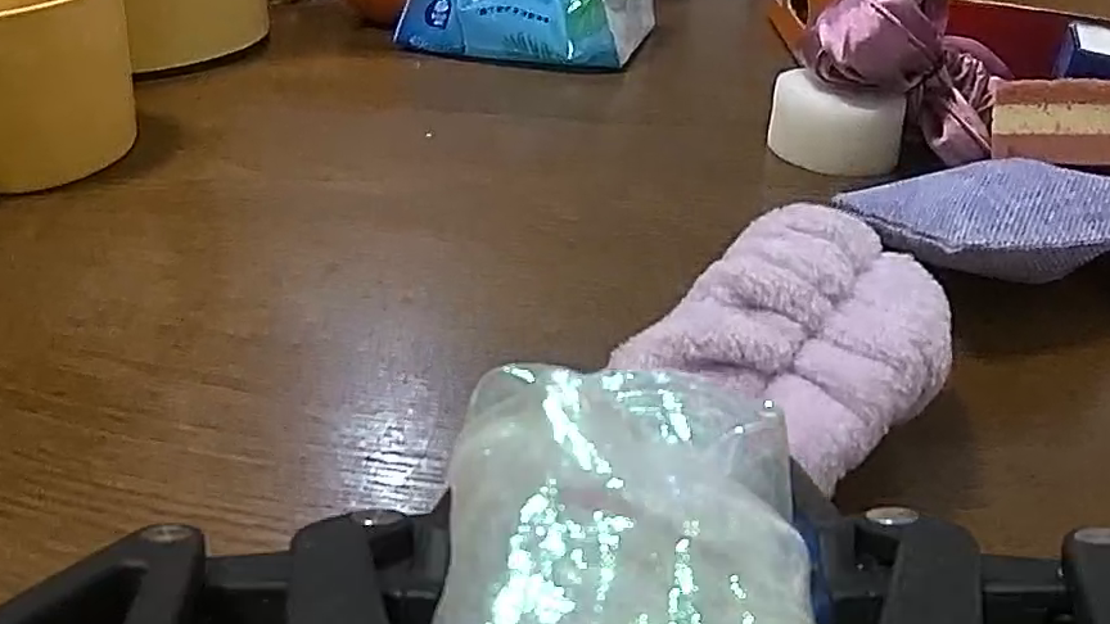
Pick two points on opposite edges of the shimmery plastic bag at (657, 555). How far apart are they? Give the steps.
True size: about 3.9 cm
Edges: (449, 544), (809, 564)
Size in the image = sqrt((809 - 449)^2 + (564 - 544)^2) = 361 px
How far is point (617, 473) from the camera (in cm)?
10.3
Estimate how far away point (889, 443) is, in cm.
24.8
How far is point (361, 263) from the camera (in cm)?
31.3
